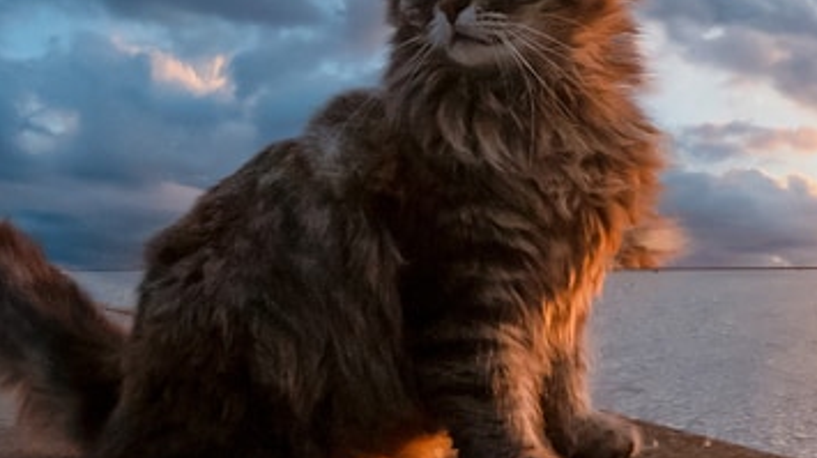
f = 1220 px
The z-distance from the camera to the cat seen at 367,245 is 66.1cm.
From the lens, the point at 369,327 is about 65.5cm away.
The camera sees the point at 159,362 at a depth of 64.9cm.
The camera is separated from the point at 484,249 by 66.6cm.
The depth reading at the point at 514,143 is 68.8cm.
